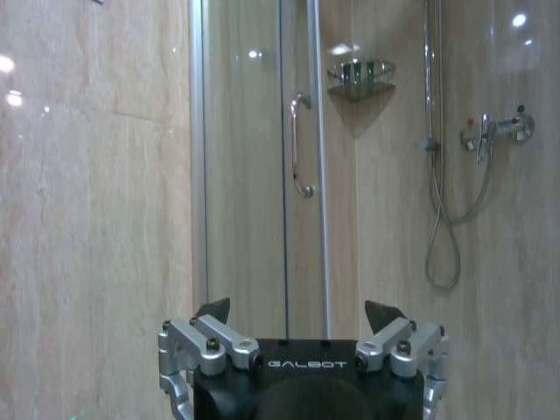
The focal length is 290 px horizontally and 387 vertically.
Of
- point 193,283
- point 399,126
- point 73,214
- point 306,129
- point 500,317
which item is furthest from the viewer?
point 399,126

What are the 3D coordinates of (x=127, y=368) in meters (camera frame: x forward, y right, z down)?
(0.735, -0.408, 0.304)

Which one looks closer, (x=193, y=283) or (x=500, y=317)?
(x=193, y=283)

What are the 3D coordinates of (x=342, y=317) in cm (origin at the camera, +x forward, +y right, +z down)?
(131.4, 26.8, 36.1)

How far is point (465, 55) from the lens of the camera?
1090 millimetres

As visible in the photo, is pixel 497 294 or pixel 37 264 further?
pixel 497 294

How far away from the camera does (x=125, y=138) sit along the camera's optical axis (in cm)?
74.5

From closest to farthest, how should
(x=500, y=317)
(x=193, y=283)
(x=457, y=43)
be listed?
1. (x=193, y=283)
2. (x=500, y=317)
3. (x=457, y=43)

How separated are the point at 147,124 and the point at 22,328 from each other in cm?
44.7

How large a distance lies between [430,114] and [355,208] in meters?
0.45

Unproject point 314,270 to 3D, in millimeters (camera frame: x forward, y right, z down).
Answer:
(572, 60, 87)

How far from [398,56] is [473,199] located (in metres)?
0.57

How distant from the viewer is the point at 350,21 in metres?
1.43

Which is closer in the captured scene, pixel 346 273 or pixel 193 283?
pixel 193 283

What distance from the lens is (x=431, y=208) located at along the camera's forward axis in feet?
3.83

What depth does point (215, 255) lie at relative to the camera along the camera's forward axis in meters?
0.82

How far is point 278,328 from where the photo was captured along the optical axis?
0.61 meters

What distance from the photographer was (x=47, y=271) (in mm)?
636

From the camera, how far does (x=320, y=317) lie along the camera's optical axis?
0.56 meters

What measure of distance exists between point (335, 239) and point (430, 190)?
1.368 ft

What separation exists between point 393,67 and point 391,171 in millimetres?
350

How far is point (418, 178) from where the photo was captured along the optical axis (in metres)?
1.21

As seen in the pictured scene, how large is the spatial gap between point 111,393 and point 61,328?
172mm
